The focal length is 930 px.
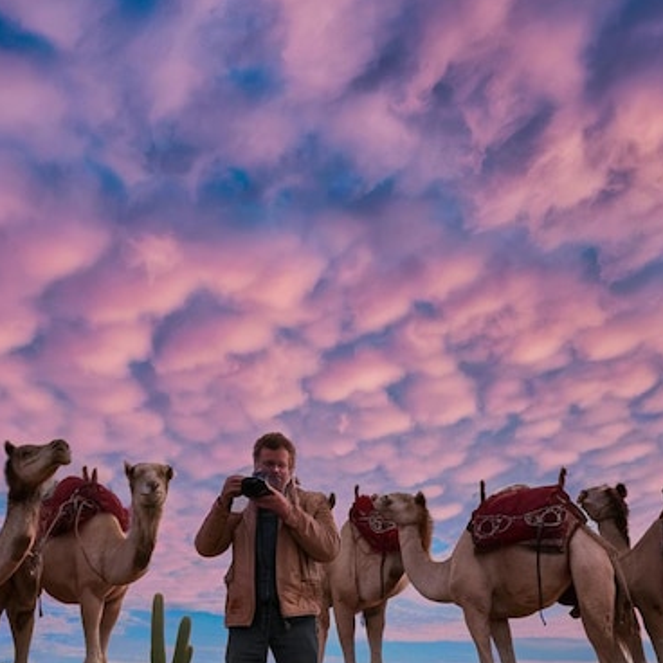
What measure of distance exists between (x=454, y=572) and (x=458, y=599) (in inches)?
13.5

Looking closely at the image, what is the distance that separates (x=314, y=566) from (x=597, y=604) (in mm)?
6118

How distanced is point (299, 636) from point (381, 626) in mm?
7718

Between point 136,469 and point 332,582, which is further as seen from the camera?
point 332,582

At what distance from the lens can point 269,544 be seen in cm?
591

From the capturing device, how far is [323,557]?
19.0ft

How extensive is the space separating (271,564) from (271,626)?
383mm

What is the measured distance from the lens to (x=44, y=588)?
38.4 ft

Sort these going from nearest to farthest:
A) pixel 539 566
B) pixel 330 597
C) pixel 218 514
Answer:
1. pixel 218 514
2. pixel 539 566
3. pixel 330 597

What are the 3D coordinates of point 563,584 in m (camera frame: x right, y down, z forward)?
(2.80, 3.09, 11.25)

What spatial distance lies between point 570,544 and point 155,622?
5856 mm

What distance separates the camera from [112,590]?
1100cm

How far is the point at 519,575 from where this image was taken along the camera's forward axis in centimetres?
1131

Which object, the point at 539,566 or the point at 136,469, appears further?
the point at 539,566

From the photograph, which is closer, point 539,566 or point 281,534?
point 281,534

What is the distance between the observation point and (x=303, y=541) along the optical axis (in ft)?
19.0

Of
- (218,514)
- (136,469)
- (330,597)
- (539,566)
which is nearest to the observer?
(218,514)

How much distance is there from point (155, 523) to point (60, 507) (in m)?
2.49

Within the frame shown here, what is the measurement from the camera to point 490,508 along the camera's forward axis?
11768mm

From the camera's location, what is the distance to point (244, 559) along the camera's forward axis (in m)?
5.84

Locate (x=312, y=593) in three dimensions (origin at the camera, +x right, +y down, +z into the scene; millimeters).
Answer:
(-122, 1716, 5934)

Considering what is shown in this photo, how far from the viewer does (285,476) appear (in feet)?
19.7

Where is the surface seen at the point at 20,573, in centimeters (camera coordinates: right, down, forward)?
(-389, 305, 1122)
